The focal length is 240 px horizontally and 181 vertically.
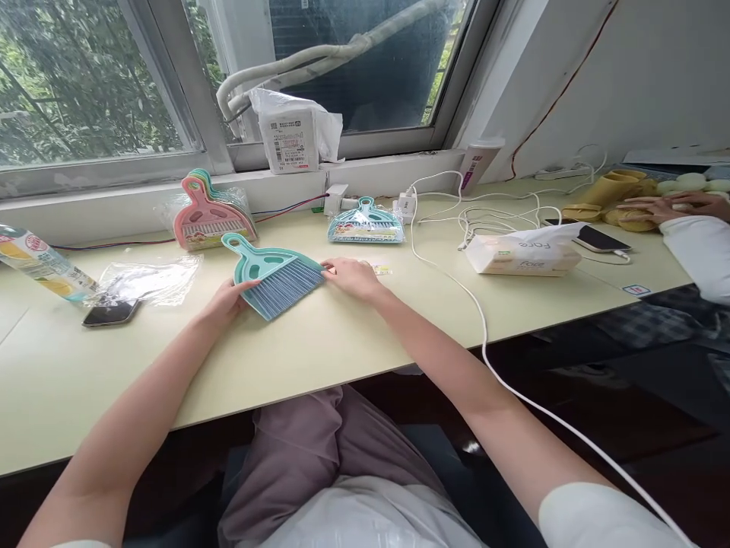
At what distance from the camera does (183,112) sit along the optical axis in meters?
0.454

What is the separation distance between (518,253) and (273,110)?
0.596 meters

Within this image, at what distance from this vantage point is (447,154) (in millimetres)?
782

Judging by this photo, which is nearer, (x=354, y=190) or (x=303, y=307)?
(x=303, y=307)

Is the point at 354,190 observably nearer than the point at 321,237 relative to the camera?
No

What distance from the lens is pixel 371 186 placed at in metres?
0.720

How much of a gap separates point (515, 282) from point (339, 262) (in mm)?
327

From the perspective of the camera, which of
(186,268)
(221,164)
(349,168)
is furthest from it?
(349,168)

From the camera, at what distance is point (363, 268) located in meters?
0.406

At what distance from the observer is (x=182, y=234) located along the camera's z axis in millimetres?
455

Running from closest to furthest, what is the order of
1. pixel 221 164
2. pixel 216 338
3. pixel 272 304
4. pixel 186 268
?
pixel 216 338, pixel 272 304, pixel 186 268, pixel 221 164

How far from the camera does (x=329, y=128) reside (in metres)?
0.541

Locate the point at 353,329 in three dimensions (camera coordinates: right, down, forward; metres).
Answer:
(-0.019, 0.127, 0.420)

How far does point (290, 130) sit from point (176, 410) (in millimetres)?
694

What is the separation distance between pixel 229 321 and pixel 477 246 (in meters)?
0.497

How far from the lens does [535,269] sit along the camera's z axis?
0.519 meters

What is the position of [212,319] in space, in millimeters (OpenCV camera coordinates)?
(-211, 86, 300)

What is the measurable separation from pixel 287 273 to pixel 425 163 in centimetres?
63.3

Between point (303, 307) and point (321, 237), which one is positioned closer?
point (303, 307)

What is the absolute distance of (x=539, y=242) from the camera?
51.0 centimetres

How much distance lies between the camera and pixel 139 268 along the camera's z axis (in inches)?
15.82

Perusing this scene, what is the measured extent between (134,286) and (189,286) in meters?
0.115

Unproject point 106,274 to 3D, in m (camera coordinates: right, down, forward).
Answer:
(-0.506, 0.000, 0.378)
